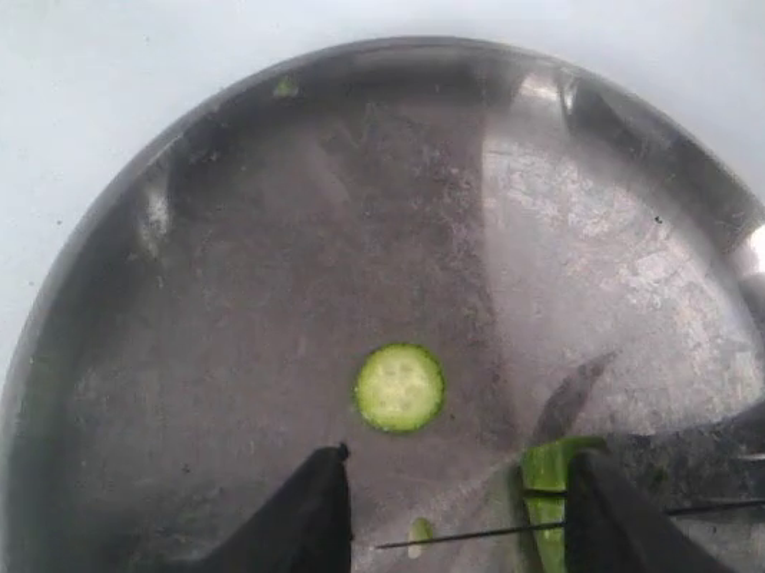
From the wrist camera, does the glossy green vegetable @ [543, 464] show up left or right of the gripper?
right
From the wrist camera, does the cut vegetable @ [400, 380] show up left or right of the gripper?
left
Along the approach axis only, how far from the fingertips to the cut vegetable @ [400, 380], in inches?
2.4
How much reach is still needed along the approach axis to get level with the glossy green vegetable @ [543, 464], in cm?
6.9
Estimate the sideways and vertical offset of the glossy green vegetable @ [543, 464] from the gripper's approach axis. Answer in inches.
1.0 right, 1.5 down
